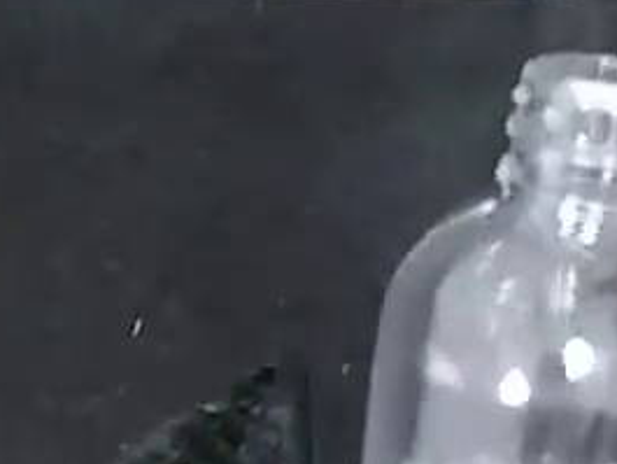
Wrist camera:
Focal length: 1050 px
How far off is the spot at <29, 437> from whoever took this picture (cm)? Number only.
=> 15.9
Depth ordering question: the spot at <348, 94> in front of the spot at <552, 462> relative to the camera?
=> No
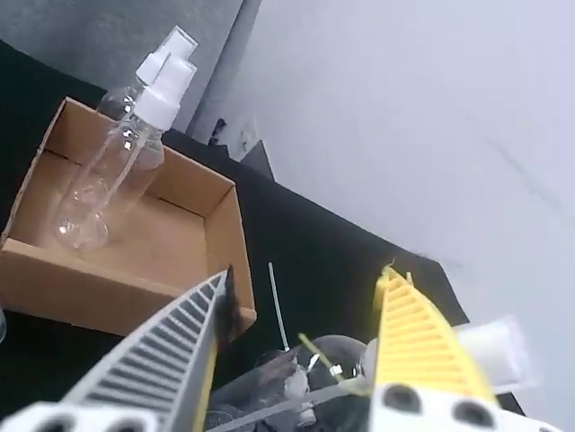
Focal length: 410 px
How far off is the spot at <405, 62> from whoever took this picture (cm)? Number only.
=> 100.8
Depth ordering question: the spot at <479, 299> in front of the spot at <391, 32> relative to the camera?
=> Yes
